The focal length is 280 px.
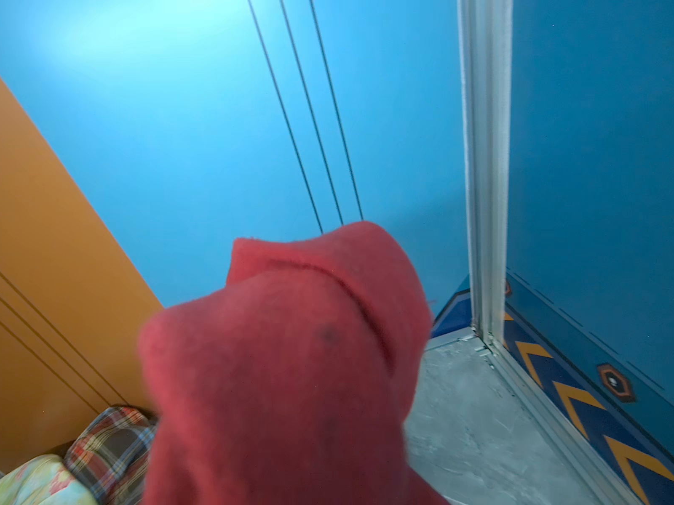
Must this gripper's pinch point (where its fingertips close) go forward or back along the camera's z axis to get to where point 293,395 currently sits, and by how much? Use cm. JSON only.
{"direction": "back", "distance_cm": 2.3}

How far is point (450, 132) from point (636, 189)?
22.2 cm

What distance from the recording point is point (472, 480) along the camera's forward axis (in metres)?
0.439

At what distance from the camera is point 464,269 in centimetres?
59.2

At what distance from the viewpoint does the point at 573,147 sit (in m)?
0.344

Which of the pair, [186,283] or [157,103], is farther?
[186,283]

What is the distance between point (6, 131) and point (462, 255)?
73.6 centimetres

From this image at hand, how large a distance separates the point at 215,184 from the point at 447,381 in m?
0.521

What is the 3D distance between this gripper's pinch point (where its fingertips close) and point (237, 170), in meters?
0.384

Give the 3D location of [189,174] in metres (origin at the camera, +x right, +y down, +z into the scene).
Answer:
(-0.223, -0.110, 0.399)

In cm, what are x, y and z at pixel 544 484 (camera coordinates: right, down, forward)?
(27.0, 28.7, 42.2)

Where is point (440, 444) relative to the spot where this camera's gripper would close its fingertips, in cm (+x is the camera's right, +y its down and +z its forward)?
(17.3, 23.6, 38.6)

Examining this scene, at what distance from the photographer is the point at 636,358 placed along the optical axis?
36.5cm

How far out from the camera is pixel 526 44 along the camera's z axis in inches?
13.83

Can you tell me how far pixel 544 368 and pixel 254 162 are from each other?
581 mm

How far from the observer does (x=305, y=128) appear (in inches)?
16.05

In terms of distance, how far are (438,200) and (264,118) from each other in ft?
1.027

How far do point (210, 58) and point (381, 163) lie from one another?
277 mm

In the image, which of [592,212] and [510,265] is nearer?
[592,212]

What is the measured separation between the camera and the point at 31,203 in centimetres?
36.6

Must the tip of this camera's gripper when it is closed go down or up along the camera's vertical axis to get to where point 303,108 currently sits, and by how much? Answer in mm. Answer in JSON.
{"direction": "up", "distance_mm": 240}

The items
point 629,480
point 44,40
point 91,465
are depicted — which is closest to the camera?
point 44,40

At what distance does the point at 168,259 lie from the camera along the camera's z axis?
45.3cm

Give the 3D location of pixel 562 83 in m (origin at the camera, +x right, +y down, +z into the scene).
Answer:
(0.236, -0.168, 0.329)

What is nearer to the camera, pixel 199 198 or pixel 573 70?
pixel 573 70

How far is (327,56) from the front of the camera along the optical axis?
0.372m

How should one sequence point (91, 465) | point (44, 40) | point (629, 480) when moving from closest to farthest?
point (44, 40)
point (629, 480)
point (91, 465)
